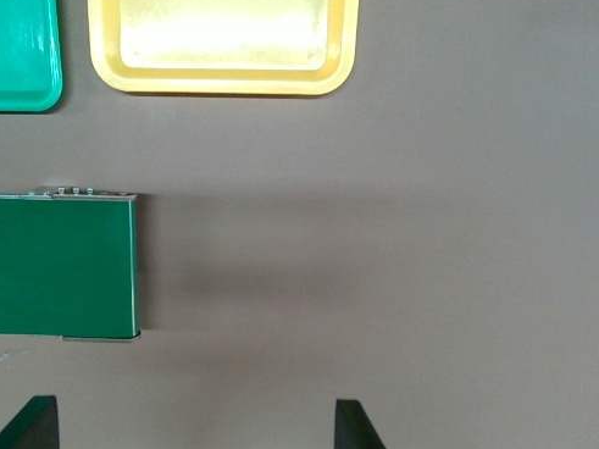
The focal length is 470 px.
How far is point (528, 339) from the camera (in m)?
0.58
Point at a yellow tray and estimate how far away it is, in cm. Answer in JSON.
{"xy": [189, 17], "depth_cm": 48.7}
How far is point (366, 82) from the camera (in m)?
0.50
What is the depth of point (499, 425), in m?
0.61
